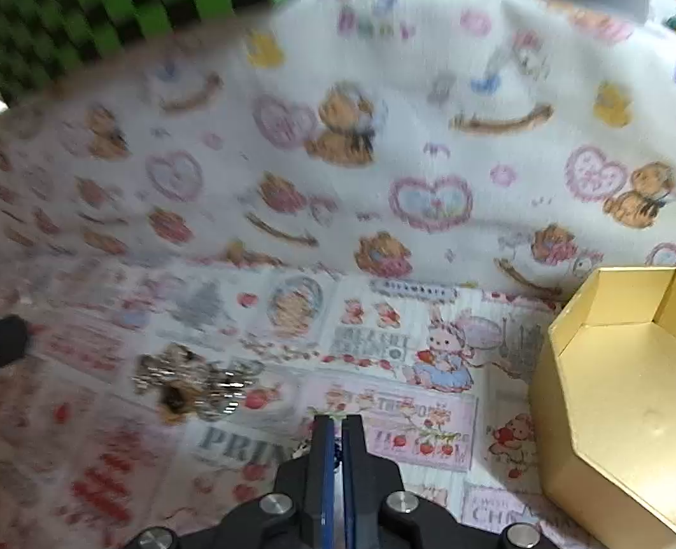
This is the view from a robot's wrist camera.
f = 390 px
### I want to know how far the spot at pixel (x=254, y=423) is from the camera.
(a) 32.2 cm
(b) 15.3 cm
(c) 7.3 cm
b

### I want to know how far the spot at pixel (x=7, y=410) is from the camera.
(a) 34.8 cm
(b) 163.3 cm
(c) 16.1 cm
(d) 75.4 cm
c

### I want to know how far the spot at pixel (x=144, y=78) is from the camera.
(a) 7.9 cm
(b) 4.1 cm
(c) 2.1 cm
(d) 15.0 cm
d

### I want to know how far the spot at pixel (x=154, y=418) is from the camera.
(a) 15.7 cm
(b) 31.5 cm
a

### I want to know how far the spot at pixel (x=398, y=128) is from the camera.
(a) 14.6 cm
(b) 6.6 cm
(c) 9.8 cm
a

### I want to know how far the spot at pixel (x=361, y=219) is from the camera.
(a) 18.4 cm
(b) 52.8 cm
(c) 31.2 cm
a

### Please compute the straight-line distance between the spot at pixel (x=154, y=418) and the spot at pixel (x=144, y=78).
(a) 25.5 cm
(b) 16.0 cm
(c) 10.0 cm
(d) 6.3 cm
b

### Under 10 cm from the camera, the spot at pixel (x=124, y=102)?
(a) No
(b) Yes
a

